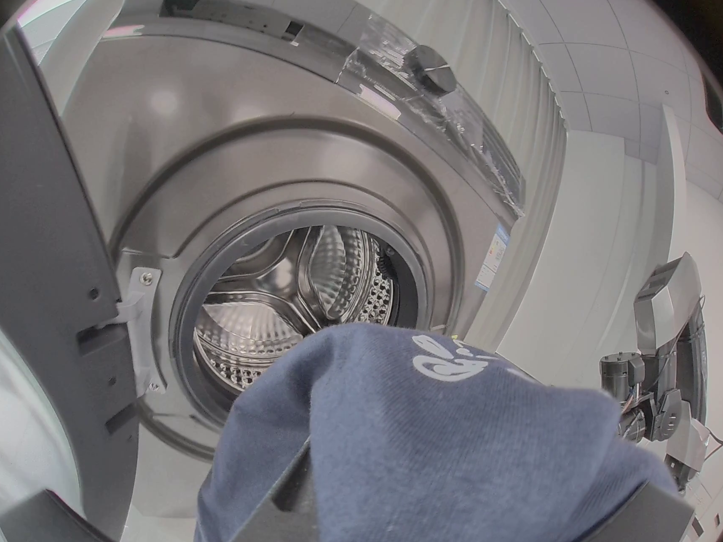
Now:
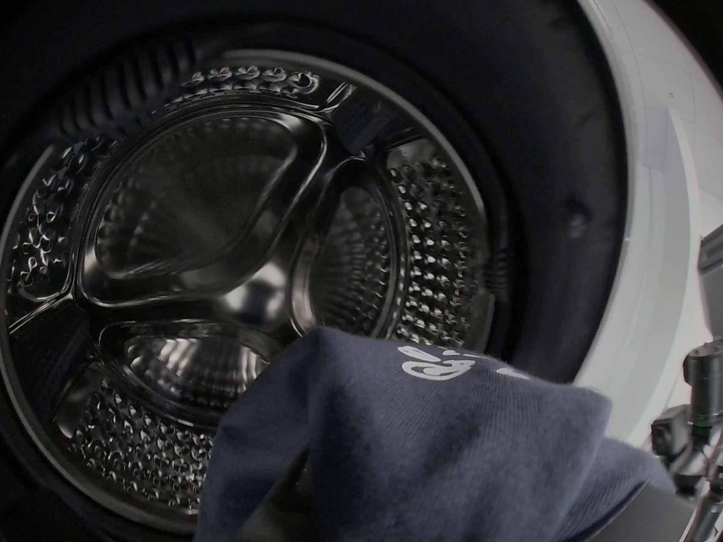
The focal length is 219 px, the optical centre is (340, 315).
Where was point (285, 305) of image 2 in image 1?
[294, 282]
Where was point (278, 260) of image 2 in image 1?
[290, 255]
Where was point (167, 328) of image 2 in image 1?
[227, 296]
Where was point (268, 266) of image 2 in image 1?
[284, 258]
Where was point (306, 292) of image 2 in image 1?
[306, 274]
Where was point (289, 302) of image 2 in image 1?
[296, 280]
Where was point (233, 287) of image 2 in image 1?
[264, 271]
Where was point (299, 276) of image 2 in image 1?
[302, 265]
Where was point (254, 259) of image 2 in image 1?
[276, 254]
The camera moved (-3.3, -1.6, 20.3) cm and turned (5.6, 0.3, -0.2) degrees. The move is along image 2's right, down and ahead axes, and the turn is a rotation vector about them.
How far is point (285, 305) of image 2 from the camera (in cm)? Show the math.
Same point in image 1: (294, 282)
Lens distortion: small
With the camera's turn undone = (294, 282) rotated by (-5.6, -0.3, 0.2) degrees = (293, 303)
Disparity in x = 293 − 285 = 8 px, too small to triangulate
Estimated depth ≈ 29.5 cm
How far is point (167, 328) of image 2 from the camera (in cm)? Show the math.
Same point in image 1: (227, 296)
Lens distortion: too large to triangulate
Estimated depth ≈ 25.1 cm
